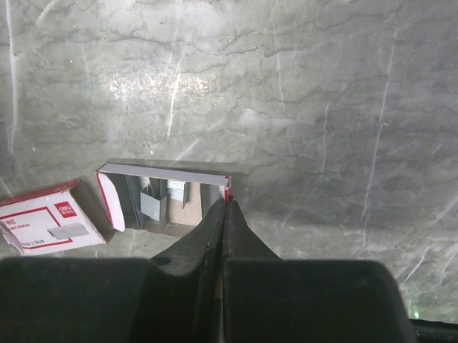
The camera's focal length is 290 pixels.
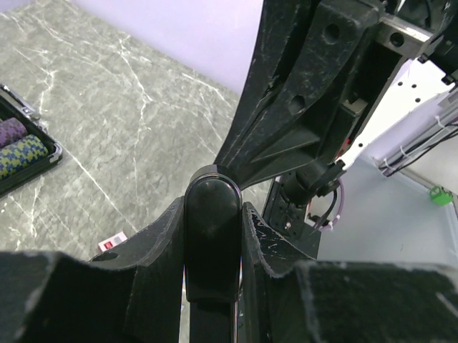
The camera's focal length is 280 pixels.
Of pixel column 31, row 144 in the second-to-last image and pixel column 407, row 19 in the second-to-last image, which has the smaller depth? Pixel column 407, row 19 in the second-to-last image
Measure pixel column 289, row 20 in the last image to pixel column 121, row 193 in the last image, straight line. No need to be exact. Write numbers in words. Forty-two centimetres
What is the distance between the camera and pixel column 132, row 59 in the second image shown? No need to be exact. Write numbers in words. Sixty-eight centimetres
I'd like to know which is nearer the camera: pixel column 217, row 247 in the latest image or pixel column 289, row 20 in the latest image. Pixel column 217, row 247 in the latest image
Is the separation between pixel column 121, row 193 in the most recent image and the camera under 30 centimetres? No
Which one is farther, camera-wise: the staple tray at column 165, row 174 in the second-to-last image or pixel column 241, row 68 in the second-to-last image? The staple tray at column 165, row 174 in the second-to-last image
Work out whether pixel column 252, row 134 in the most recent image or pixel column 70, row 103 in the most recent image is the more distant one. Pixel column 70, row 103 in the most recent image
